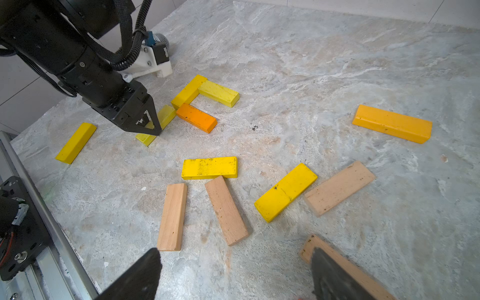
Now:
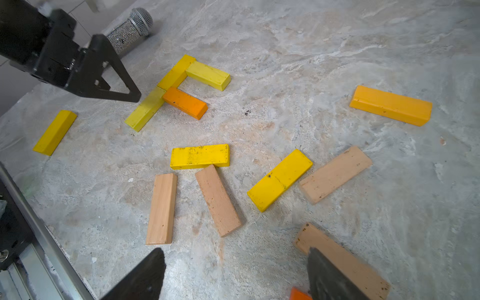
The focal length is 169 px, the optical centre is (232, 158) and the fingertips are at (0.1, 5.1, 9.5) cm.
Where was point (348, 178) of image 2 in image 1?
[352, 191]
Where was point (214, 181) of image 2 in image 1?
[223, 191]
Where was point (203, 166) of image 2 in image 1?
[212, 177]
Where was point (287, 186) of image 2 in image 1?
[293, 198]
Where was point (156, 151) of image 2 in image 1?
[169, 162]
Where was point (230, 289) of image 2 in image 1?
[236, 298]
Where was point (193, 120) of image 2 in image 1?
[203, 134]
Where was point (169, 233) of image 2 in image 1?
[179, 240]
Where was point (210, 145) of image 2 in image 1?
[219, 157]
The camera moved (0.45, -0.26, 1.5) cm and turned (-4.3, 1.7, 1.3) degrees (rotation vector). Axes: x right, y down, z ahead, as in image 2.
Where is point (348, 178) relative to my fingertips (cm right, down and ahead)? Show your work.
Same point in image 1: (352, 191)
Lens distortion: small
Without the rotation = (352, 191) rotated by (4.3, -1.7, -1.3) degrees = (344, 175)
Disparity in x = 344 - 348 = -4 px, too small to triangulate
Estimated depth ≈ 20.8 cm
Right of the camera ≈ 14.4 cm
Down from the camera ≈ 2.2 cm
From the fingertips = (right, down, depth) - fingertips = (14.4, 2.2, 20.8) - (0.1, 5.1, 9.5) = (14.3, -2.9, 11.3) cm
Would the fingertips close on that exact spot? no
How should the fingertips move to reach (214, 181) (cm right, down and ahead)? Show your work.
Same point in image 1: (223, 191)
Lens distortion: small
Without the rotation = (223, 191) rotated by (4.3, -1.7, -1.3) degrees = (219, 178)
Disparity in x = 219 - 214 = 5 px, too small to triangulate
Estimated depth ≈ 23.6 cm
Right of the camera ≈ -2.5 cm
Down from the camera ≈ 2.9 cm
From the fingertips = (right, down, depth) - fingertips = (-2.5, 2.9, 23.6) - (0.1, 5.1, 9.5) = (-2.6, -2.2, 14.1) cm
Would the fingertips close on that exact spot? no
